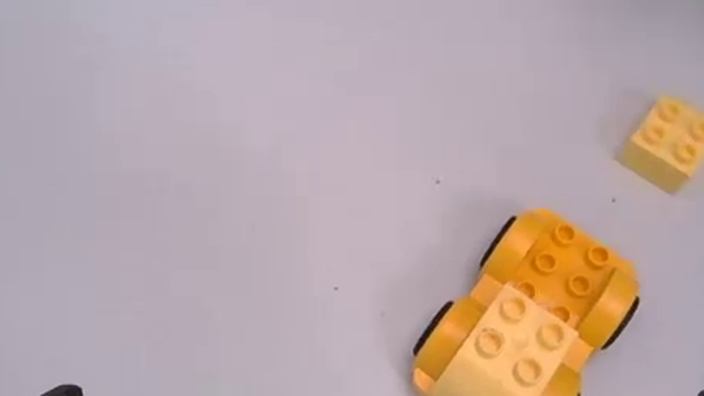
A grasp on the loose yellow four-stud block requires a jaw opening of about 3.3 centimeters.
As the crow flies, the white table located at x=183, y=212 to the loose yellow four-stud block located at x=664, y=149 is 22.4 centimeters.
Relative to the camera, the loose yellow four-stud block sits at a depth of 28.2 centimeters.
